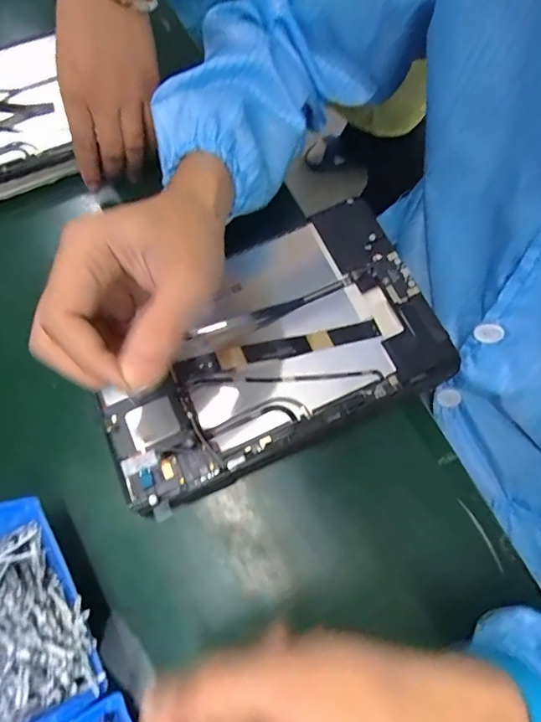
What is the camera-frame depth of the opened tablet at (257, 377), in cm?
35.1
